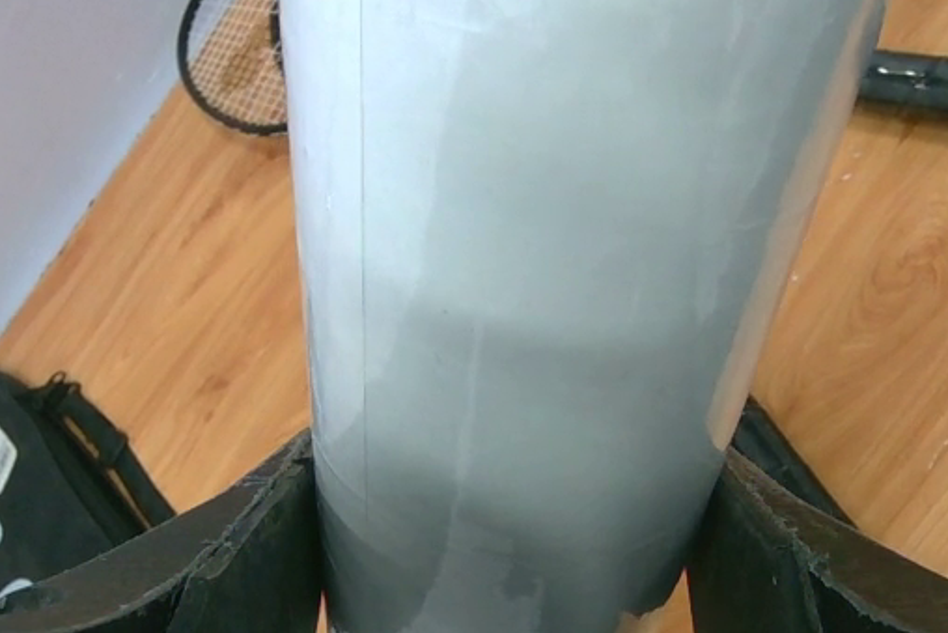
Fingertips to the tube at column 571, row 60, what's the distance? 9.5 centimetres
